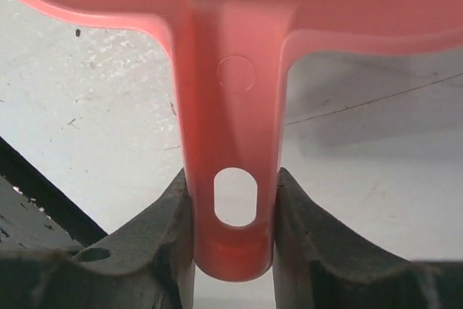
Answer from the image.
- Edge to edge, how wide is the dustpan handle?
- 1.0 in
